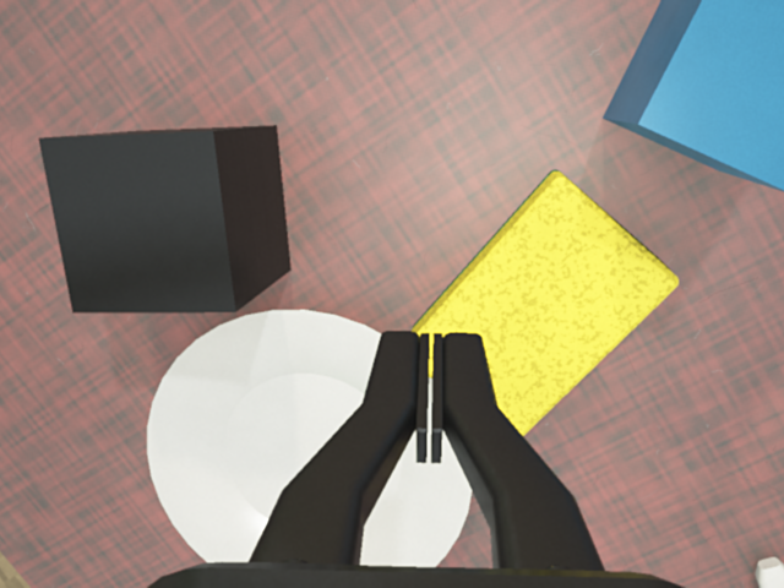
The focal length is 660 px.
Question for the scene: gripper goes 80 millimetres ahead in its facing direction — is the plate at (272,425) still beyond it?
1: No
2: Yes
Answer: 2
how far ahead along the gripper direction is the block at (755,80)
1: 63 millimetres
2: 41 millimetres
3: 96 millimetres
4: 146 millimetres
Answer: 1
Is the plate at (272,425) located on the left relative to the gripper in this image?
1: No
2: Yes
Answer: 2
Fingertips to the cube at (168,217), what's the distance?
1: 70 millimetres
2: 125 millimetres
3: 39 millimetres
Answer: 2
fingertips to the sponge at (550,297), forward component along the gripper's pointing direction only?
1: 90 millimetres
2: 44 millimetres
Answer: 1
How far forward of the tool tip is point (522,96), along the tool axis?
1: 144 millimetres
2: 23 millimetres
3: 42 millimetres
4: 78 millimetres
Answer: 1
